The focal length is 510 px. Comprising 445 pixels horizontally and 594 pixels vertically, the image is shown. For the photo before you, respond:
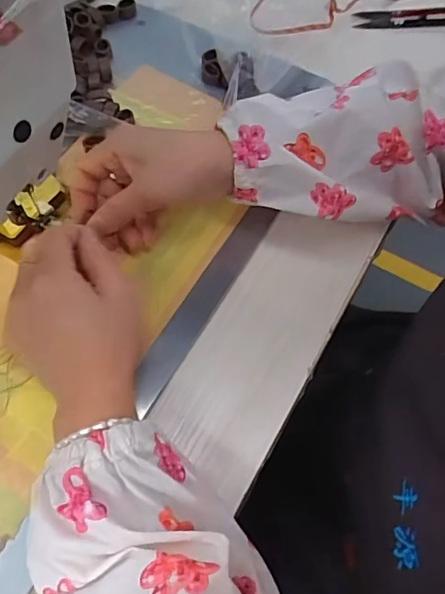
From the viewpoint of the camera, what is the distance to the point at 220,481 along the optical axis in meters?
0.303

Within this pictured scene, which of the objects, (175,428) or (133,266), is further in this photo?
(133,266)

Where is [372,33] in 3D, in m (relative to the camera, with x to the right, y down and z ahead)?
(0.147, -0.259, 0.496)

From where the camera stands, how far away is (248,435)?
318 millimetres

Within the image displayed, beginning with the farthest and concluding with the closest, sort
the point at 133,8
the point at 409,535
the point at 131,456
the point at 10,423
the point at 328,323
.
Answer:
the point at 133,8 > the point at 328,323 > the point at 10,423 > the point at 131,456 > the point at 409,535

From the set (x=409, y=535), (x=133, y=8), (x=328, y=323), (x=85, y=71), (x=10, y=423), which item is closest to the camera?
(x=409, y=535)

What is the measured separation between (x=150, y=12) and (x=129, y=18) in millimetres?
21

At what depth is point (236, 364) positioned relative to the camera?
0.338 meters

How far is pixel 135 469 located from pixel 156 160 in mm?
192

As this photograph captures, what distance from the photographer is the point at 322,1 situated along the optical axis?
0.514 metres

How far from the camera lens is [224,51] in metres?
0.450

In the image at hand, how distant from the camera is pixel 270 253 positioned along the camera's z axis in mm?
379

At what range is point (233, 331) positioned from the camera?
1.143 ft

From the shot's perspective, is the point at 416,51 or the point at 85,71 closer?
the point at 85,71

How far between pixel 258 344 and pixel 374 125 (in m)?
0.166

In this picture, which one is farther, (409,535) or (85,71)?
(85,71)

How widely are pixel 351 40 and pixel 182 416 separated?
397 mm

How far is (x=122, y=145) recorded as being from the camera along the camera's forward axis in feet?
1.108

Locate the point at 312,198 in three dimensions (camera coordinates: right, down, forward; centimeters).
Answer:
(6.0, -6.6, 33.6)

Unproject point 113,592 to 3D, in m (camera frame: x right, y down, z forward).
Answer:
(-0.047, 0.128, 0.221)

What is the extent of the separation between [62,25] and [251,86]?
0.241 m

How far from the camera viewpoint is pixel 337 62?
1.619ft

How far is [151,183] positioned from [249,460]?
0.186 m
